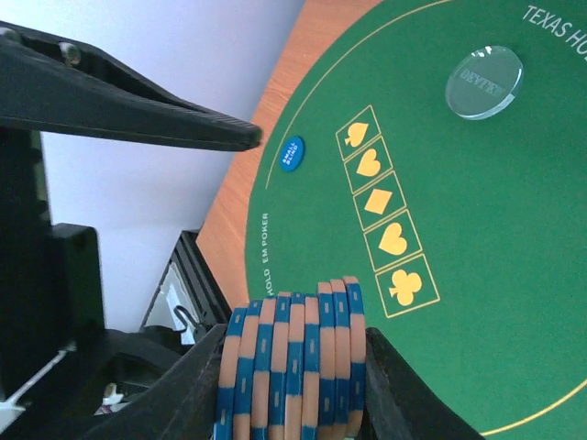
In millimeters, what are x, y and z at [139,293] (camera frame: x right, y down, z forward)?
(-327, 161, 763)

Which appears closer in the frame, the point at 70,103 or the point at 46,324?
the point at 70,103

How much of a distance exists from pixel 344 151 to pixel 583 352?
28.1cm

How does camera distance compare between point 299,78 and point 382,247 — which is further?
point 299,78

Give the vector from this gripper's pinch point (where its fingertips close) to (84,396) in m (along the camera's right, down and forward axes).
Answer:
(-0.078, 0.033, 0.035)

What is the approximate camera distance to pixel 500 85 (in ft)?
0.939

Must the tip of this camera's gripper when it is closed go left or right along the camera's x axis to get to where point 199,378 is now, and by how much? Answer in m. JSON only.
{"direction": "left", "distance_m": 0.018}

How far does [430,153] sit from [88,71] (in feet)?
0.948

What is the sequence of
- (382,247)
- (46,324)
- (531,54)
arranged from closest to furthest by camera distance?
(46,324)
(531,54)
(382,247)

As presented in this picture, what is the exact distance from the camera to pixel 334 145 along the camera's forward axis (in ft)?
1.420

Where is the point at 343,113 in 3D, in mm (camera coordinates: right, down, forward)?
(61, -127, 432)

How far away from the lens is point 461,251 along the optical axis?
0.291 metres

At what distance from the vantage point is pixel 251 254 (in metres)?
0.520

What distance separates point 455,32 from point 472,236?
197mm

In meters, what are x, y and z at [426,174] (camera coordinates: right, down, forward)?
(0.122, -0.040, 0.330)

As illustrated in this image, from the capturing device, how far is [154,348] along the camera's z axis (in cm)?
15.2

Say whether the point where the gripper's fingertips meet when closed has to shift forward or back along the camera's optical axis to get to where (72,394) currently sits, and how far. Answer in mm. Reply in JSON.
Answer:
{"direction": "forward", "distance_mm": 30}

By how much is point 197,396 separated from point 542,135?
0.979 ft

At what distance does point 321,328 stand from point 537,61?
305 mm

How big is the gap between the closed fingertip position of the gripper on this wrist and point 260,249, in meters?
0.413

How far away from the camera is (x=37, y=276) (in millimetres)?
132

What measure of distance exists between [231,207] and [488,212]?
407mm

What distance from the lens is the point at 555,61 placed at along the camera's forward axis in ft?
0.868

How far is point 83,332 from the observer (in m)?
0.150

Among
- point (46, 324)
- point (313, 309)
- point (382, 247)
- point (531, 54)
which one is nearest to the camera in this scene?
point (313, 309)

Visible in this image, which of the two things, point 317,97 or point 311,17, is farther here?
point 311,17

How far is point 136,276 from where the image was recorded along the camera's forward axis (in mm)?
738
